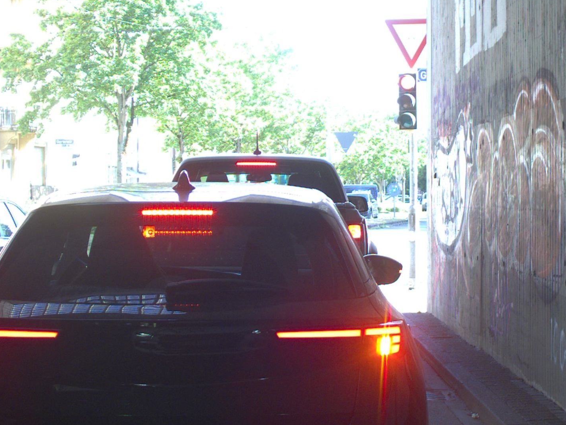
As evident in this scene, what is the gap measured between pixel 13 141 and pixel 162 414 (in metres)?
59.2

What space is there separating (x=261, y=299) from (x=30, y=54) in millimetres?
53964

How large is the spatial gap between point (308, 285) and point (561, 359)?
477 cm

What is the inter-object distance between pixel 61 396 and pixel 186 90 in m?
56.9

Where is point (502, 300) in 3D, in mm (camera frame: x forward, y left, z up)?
(11430, -1851, -738)

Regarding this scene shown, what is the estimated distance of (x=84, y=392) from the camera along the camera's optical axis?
14.3 ft

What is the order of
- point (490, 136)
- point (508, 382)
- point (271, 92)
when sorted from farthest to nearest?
point (271, 92)
point (490, 136)
point (508, 382)

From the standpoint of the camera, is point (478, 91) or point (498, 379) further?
point (478, 91)

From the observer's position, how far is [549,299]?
30.6ft

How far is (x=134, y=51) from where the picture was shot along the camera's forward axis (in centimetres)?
5743

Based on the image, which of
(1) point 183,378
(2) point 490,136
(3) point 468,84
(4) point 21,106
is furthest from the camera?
(4) point 21,106

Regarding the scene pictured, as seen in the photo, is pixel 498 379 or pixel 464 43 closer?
pixel 498 379

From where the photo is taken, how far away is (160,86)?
198 feet

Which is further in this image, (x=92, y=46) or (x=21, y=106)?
(x=21, y=106)

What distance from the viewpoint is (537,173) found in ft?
32.3

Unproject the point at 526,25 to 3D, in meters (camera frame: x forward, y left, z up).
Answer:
(10.30, -1.85, 1.41)

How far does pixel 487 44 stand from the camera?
1215 cm

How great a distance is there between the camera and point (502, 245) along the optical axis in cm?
1139

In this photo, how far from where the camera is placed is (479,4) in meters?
12.6

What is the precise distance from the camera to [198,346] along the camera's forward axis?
4.31m

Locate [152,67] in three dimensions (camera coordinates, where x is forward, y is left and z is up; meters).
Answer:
(54.05, 5.18, 5.71)

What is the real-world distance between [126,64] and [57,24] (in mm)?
3689

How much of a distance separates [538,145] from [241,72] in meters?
57.9
